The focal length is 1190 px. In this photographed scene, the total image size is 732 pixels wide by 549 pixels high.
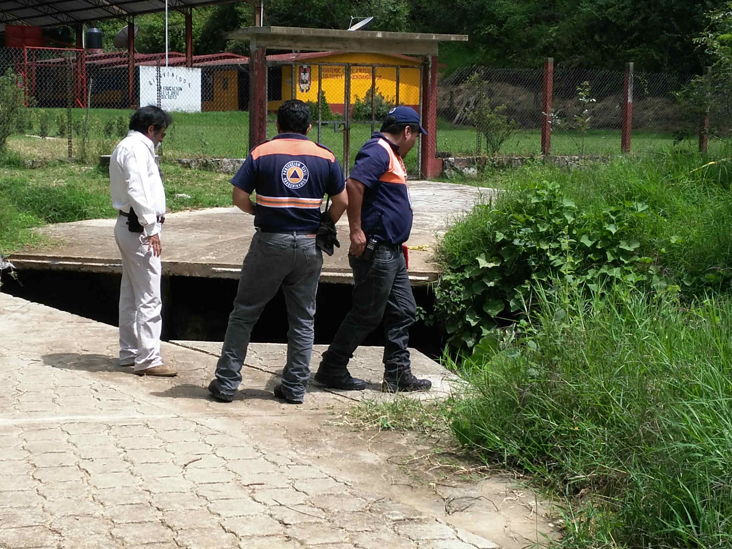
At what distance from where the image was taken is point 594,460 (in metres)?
5.15

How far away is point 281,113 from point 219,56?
36.2 meters

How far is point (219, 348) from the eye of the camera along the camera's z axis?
890 centimetres

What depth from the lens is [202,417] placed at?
21.1 ft

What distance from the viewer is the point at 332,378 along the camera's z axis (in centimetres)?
739

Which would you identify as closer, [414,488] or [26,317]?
[414,488]

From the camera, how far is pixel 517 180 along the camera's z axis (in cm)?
1168

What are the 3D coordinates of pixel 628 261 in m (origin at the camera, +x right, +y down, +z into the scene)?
(2.05, -0.10, 9.62)

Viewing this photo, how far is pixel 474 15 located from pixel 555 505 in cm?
4810

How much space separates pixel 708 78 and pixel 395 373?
13.7 meters

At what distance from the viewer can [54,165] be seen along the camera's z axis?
1952 centimetres

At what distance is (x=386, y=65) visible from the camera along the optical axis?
2119 cm

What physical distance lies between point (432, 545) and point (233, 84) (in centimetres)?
3981

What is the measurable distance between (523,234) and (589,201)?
112 centimetres

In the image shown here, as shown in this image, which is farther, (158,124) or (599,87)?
(599,87)

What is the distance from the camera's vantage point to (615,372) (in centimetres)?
540

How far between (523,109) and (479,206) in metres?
18.2

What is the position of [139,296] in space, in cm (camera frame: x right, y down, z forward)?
(-143, 14, 743)

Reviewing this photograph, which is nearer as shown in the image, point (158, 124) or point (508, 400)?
point (508, 400)

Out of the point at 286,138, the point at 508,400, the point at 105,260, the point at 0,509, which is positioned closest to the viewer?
the point at 0,509

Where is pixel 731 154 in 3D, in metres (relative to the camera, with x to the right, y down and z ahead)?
(3.82, -1.26, 12.92)

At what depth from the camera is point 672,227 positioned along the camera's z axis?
10149mm

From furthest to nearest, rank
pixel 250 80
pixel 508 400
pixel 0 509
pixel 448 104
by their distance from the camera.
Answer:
pixel 448 104
pixel 250 80
pixel 508 400
pixel 0 509
